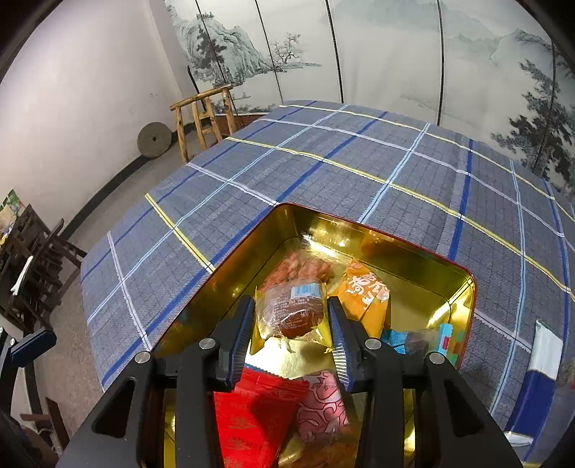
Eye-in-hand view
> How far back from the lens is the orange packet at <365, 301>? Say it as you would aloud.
Five inches
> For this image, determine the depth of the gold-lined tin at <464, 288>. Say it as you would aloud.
Five inches
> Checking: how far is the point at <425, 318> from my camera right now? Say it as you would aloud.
Six inches
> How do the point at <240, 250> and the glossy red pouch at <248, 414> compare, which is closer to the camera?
The glossy red pouch at <248, 414>
